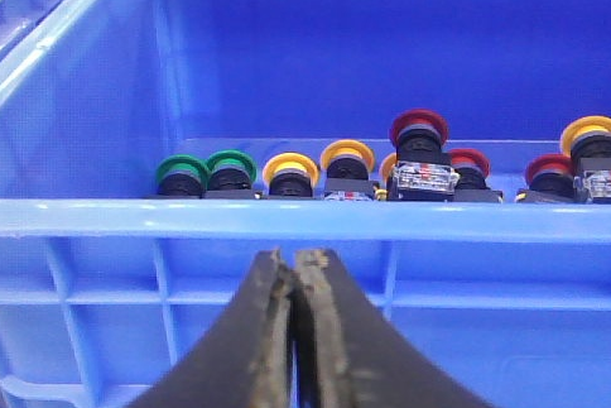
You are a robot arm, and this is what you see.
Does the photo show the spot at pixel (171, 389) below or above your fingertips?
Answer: below
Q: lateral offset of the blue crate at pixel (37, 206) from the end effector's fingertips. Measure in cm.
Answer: 6.8 centimetres to the left
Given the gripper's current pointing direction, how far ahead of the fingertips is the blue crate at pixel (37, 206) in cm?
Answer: about 5.8 centimetres
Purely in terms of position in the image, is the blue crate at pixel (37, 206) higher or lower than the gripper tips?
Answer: higher
